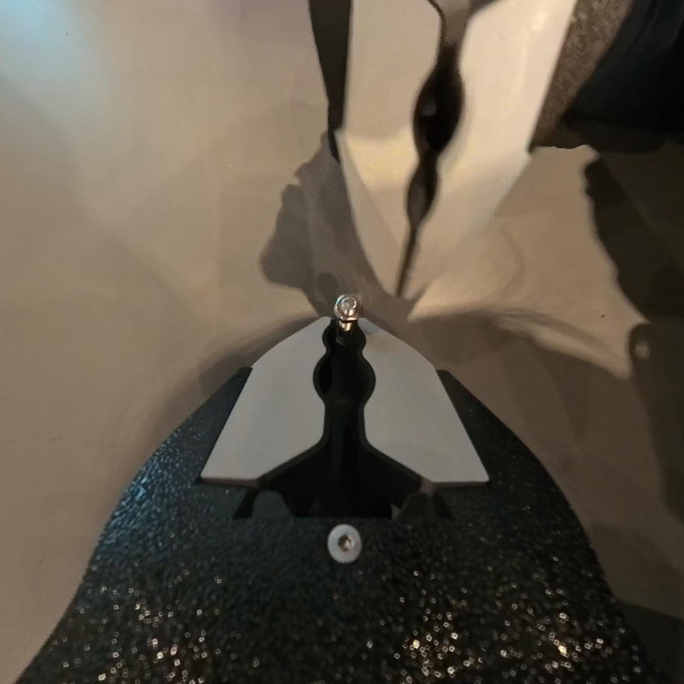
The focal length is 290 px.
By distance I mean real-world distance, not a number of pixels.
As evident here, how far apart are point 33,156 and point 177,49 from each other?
0.115 metres

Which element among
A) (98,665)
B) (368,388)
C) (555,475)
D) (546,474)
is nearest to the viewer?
(98,665)

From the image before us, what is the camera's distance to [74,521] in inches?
4.69

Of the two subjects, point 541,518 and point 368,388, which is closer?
point 541,518

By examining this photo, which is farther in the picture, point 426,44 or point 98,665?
point 426,44

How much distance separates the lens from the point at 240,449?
69 mm

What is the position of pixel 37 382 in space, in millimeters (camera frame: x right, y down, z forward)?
(-141, 19, 134)

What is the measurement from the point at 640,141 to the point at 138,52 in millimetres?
337

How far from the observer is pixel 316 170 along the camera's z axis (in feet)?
0.571

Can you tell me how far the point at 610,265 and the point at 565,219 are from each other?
36mm

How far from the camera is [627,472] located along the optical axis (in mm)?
134

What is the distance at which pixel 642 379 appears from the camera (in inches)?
5.76

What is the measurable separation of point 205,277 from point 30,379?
9.1 centimetres

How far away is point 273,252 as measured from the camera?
0.158 meters

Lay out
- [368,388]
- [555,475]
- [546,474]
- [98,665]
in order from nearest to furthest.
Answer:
[98,665], [546,474], [368,388], [555,475]

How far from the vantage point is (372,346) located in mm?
107

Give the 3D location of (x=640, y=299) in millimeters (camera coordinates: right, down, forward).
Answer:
(163, -23, 159)

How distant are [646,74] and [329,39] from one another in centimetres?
22.8

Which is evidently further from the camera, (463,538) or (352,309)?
(352,309)

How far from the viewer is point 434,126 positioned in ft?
0.332

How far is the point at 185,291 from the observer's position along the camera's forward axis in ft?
0.490

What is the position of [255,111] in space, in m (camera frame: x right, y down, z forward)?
(-0.055, -0.146, 0.184)

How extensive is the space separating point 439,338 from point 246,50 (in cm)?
23.4
